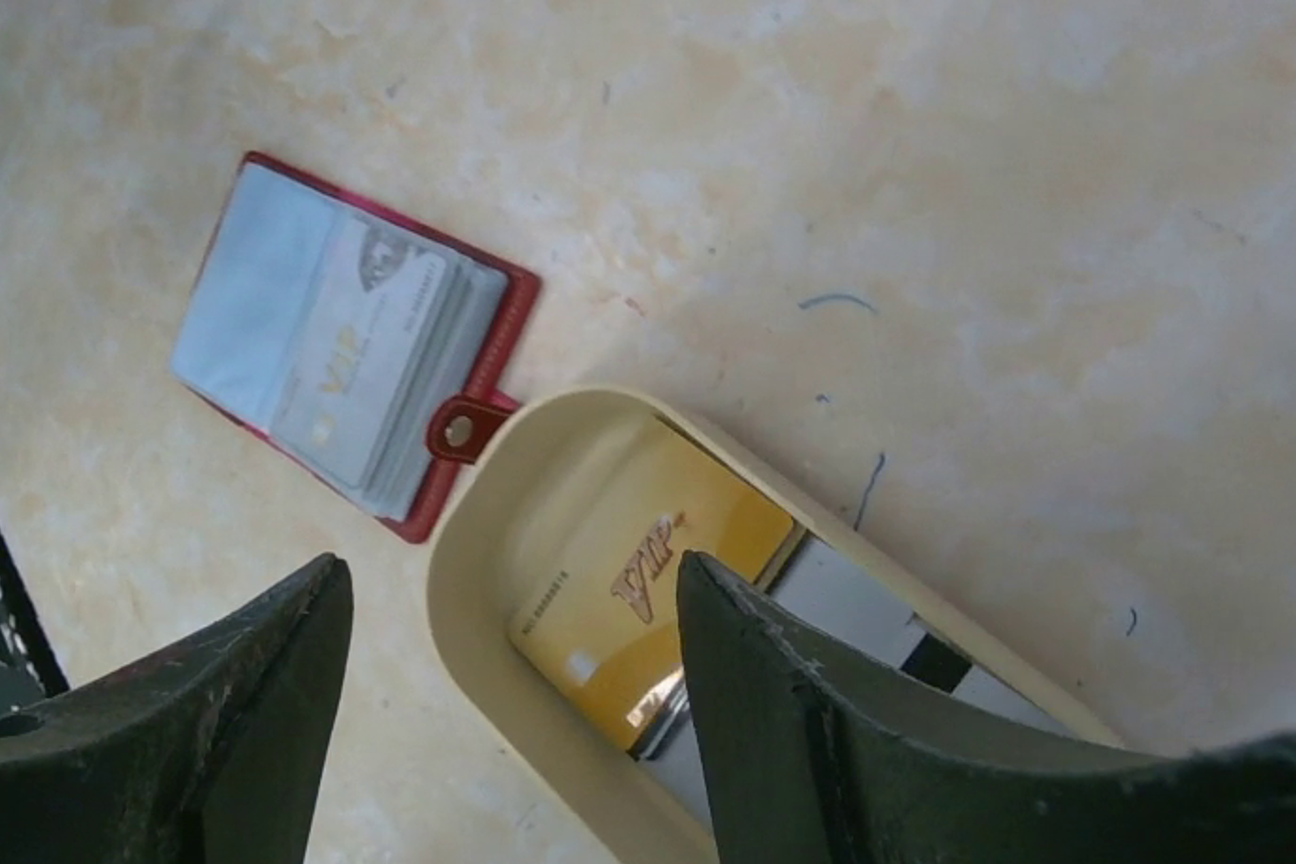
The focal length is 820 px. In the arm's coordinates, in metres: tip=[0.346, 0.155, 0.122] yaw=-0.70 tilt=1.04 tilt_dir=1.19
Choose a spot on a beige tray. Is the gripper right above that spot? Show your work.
Beige tray: at (498, 535)
Spot straight below the gripper: (687, 556)
Error right in the image ≈ -0.057 m
Error up in the image ≈ 0.006 m
Image right, in the arm's axes = (cos(yaw), sin(yaw)) = (cos(-0.70), sin(-0.70)) = (0.765, -0.644)
Image up, in the arm's axes = (-sin(yaw), cos(yaw)) = (0.644, 0.765)
Move = error right × image right + error up × image up = -0.057 × (0.765, -0.644) + 0.006 × (0.644, 0.765) = (-0.040, 0.041) m
New position = tip + move = (0.346, 0.155) + (-0.040, 0.041) = (0.306, 0.196) m
Distance to move = √((-0.040)² + 0.041²) = 0.057 m
Lined up (within 0.02 m)? 0.057 ≥ 0.02, so no
